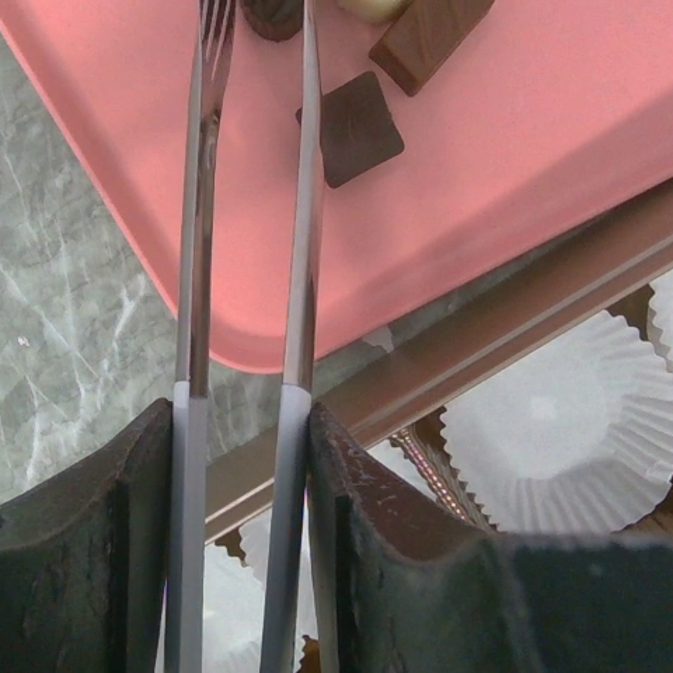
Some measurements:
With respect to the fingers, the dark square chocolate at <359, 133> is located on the right.
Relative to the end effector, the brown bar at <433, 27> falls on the right.
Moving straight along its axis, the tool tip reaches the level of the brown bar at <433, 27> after 0.110 meters.
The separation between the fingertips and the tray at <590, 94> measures 0.156 meters.
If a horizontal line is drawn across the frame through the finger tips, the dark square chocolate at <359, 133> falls above it.
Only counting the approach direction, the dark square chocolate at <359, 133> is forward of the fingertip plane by 0.089 meters.
